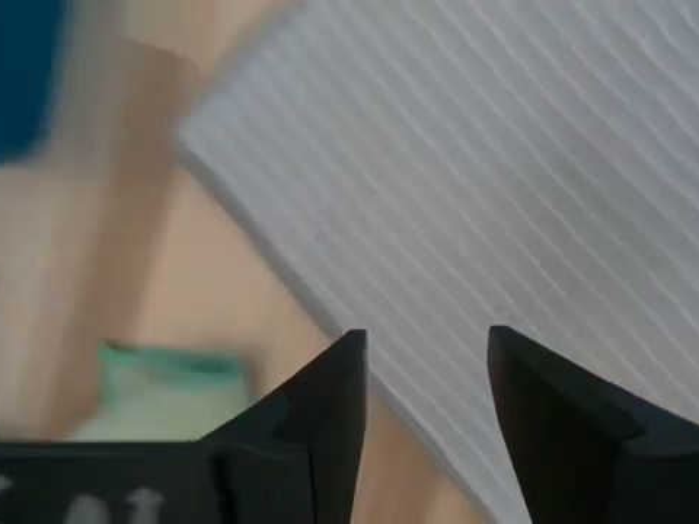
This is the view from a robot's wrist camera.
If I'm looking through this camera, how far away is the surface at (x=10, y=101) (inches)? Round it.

Roughly 6 in

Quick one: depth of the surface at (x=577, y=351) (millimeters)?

Roughly 160 mm

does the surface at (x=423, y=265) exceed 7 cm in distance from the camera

Yes

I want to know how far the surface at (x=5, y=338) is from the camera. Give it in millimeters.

Roughly 199 mm

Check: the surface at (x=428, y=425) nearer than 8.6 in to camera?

Yes

